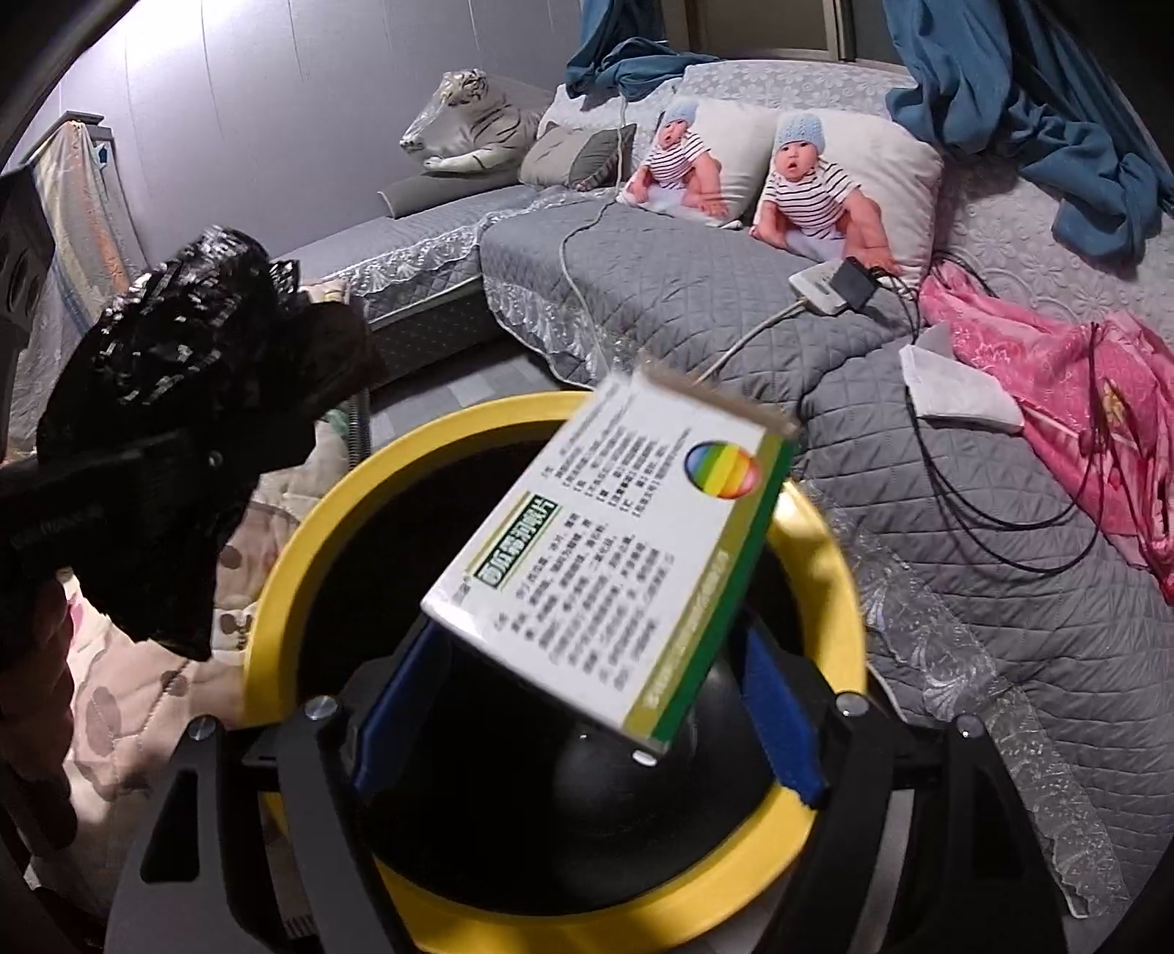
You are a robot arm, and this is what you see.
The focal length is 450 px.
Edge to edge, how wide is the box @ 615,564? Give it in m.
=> 0.064
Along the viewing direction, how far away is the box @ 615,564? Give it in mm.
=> 103
